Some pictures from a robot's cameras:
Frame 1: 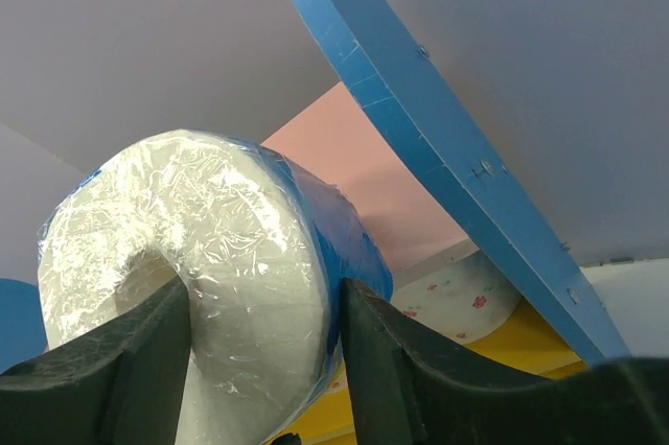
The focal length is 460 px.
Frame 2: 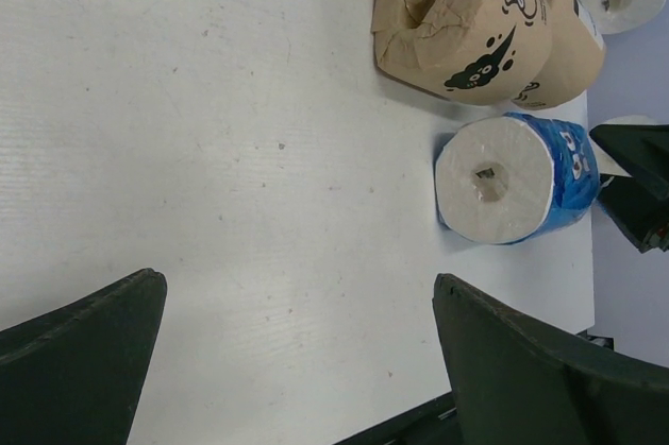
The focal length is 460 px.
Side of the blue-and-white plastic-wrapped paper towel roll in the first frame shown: left.
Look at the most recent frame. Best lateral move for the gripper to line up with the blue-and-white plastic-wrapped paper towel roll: right.
